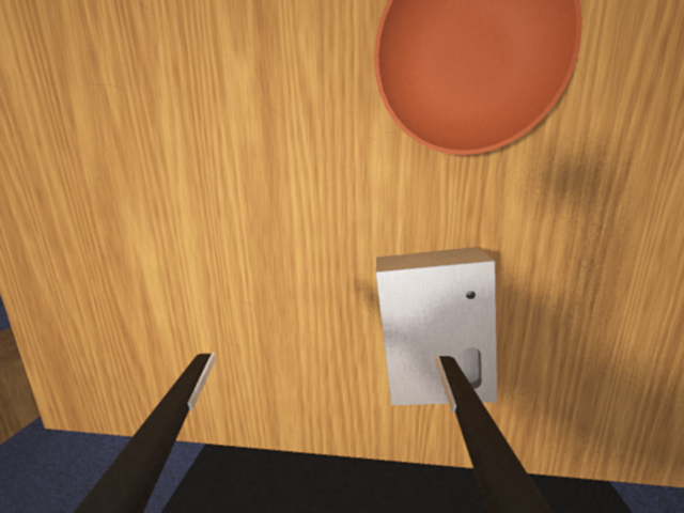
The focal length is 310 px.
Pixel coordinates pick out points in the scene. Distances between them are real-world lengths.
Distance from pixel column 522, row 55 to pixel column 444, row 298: 0.18 m
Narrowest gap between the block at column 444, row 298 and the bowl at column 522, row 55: 0.07 m
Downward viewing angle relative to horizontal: 73 deg
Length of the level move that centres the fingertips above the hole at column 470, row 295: 0.09 m
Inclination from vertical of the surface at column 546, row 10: 45 deg
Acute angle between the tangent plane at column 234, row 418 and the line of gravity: 90 deg
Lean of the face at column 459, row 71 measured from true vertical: 90 deg
